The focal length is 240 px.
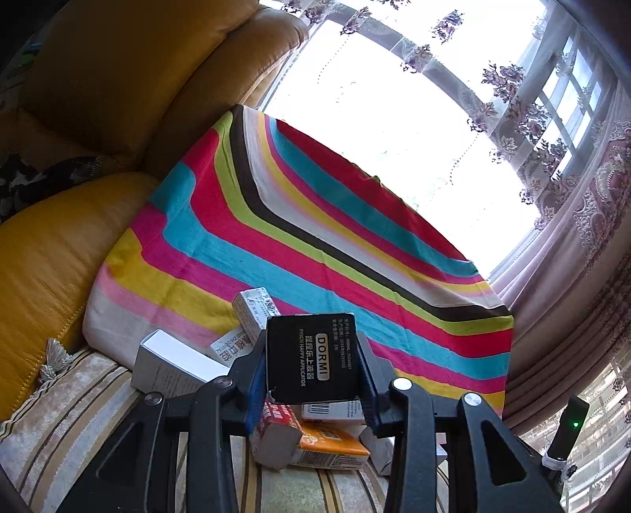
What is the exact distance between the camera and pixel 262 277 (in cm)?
33.2

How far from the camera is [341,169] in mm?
606

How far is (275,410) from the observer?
0.158m

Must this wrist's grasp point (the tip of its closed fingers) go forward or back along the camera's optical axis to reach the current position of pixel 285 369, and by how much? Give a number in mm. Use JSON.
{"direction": "back", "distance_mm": 38}

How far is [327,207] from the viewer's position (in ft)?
2.028

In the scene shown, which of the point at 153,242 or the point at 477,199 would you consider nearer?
the point at 153,242

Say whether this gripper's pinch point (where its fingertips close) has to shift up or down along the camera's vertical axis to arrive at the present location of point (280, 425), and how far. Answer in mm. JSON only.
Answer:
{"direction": "down", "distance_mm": 67}

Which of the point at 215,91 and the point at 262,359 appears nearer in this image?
the point at 262,359

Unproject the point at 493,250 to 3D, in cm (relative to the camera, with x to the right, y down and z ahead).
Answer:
(71.8, -9.0, 76.0)

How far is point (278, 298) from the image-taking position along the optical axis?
1.049ft

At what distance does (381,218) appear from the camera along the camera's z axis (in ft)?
2.182

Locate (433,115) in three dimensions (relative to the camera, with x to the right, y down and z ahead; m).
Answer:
(0.353, -0.453, 0.528)

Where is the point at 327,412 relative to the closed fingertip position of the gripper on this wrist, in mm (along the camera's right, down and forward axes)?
(15, 87, 56)

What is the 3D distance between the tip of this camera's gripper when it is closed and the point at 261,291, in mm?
133

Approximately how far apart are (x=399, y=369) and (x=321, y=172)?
502mm

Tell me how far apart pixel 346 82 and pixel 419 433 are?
74.5 centimetres

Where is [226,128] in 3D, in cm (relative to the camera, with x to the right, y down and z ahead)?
(-12.2, -20.9, 29.2)

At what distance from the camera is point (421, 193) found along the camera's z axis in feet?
2.200

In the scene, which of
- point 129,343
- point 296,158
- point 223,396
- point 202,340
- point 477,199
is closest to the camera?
point 223,396

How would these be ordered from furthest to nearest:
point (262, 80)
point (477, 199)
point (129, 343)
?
point (477, 199), point (262, 80), point (129, 343)

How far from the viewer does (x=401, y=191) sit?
680 mm

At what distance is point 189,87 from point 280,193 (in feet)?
0.991

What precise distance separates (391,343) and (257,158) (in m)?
0.423

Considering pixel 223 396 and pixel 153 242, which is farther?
pixel 153 242

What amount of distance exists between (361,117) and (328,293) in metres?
0.529

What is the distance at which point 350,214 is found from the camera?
2.126 feet

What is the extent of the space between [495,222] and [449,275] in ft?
0.899
